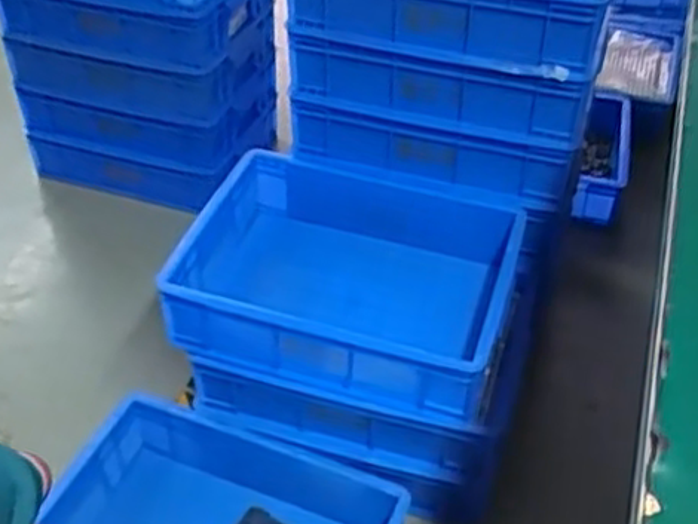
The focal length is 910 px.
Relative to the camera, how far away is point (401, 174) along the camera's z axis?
125.7cm

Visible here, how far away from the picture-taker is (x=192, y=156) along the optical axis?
1.59 m

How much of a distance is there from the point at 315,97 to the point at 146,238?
588mm

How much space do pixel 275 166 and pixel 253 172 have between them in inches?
1.82

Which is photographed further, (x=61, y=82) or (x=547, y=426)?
(x=61, y=82)

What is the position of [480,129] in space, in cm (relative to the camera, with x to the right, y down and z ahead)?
(17.2, -17.3, 118.2)

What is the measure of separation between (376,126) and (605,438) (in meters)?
0.56

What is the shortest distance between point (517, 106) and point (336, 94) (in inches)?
9.69

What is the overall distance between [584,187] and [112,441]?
2.921 ft

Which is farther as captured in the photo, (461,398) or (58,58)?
(58,58)

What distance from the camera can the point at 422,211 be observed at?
1272 millimetres

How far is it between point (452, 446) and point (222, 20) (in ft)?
2.53

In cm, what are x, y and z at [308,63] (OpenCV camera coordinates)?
(-5.4, -26.5, 120.0)

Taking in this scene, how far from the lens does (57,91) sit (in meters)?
1.58

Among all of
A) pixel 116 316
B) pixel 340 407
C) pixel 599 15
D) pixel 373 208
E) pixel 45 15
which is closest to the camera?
pixel 599 15

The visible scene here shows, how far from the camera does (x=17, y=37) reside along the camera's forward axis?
1.53 m

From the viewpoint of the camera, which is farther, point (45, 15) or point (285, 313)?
point (45, 15)

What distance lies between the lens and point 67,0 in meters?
1.45

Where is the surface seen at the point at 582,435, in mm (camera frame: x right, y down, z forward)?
(343, 253, 1360)

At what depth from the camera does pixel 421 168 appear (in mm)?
1243

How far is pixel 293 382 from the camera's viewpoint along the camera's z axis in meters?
1.14

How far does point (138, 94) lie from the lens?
1540mm

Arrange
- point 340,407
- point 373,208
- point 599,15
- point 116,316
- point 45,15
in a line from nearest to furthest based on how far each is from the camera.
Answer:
1. point 599,15
2. point 340,407
3. point 373,208
4. point 45,15
5. point 116,316
